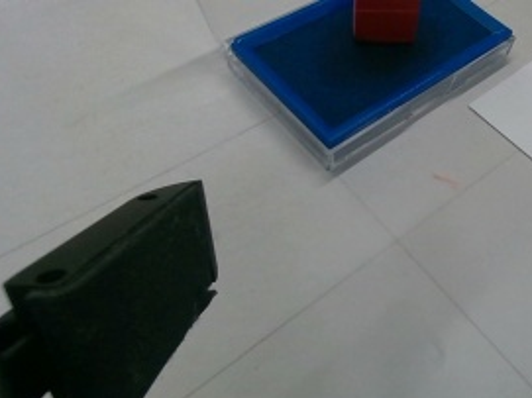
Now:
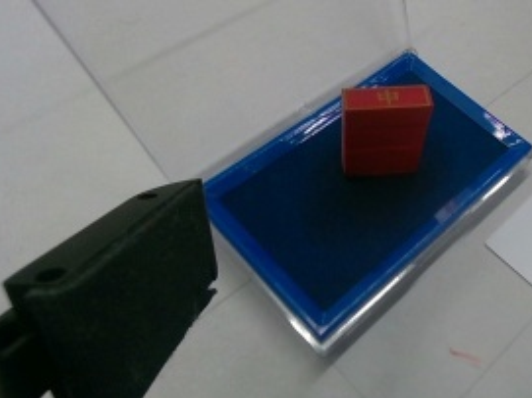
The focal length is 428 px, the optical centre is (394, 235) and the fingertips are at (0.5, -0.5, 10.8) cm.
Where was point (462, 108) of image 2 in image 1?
[454, 1]
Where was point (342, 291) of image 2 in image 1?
[348, 116]
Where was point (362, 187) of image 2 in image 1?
[368, 50]
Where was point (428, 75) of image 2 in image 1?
out of view
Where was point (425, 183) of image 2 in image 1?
[419, 52]
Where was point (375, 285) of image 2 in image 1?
[375, 114]
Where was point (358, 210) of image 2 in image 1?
[364, 65]
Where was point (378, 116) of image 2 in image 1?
out of view
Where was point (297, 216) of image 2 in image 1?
[315, 65]
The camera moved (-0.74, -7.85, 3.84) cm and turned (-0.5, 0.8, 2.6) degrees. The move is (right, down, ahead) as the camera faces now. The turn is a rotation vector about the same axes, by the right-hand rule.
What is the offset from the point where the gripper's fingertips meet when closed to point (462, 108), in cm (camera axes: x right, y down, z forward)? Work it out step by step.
In image 1: (454, 1)
Lens distortion: small
With the camera's turn undone = (454, 1) rotated by (0.5, -0.8, -2.6) degrees = (437, -6)
Shift in y = -6 − 108 = -114 px
Pixels from centre = -6 − 235 = -241 px
Depth = (focal length × move down − pixels from centre × move ahead) / shift = (428 × (-7.85) − (-241) × 3.84) / (-114) = (-3359.8 − (-925.44)) / (-114) = -2434.36 / (-114) = 21.4 cm
Right of the camera = (x − centre x) × depth / focal length = (462 − 394) × 21.4 / 428 = 3.4 cm
Down from the camera = (y − centre y) × depth / focal length = (108 − 235) × 21.4 / 428 = -6.3 cm
Offset = (right, down, depth) − fingertips = (3.4, -6.3, 21.4) − (0.5, -0.5, 10.8) = (2.9, -5.8, 10.6) cm
Is that point where the fingertips would close? no
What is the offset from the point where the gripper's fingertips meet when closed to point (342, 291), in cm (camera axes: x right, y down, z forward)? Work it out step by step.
In image 1: (348, 116)
Lens distortion: small
With the camera's turn undone = (348, 116) rotated by (0.5, -0.8, -2.6) degrees = (336, 114)
Shift in y = 114 − 291 = -177 px
Pixels from centre = 114 − 235 = -121 px
Depth = (focal length × move down − pixels from centre × move ahead) / shift = (428 × (-7.85) − (-121) × 3.84) / (-177) = (-3359.8 − (-464.64)) / (-177) = -2895.16 / (-177) = 16.4 cm
Right of the camera = (x − centre x) × depth / focal length = (342 − 394) × 16.4 / 428 = -2.0 cm
Down from the camera = (y − centre y) × depth / focal length = (291 − 235) × 16.4 / 428 = 2.1 cm
Offset = (right, down, depth) − fingertips = (-2.0, 2.1, 16.4) − (0.5, -0.5, 10.8) = (-2.5, 2.6, 5.6) cm
Is that point where the fingertips would close? no
